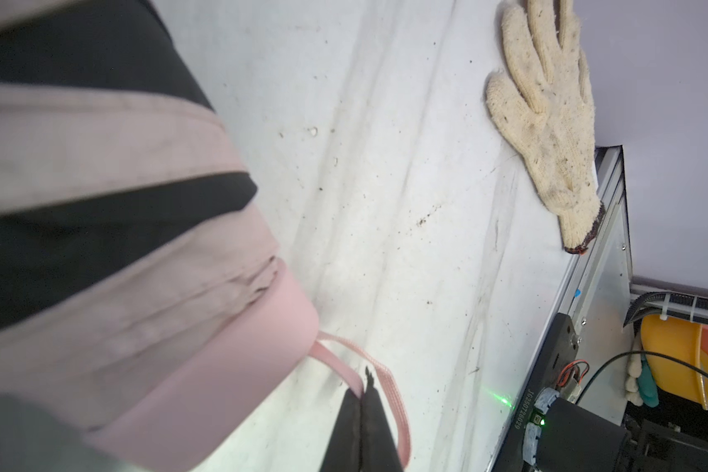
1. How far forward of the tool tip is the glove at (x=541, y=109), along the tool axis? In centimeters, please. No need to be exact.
15 centimeters forward.
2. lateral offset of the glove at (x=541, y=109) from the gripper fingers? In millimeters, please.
From here, 119 millimeters to the right.
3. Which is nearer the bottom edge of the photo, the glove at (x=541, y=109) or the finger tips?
The finger tips are closer to the bottom edge than the glove at (x=541, y=109).
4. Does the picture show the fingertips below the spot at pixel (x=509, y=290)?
Yes.
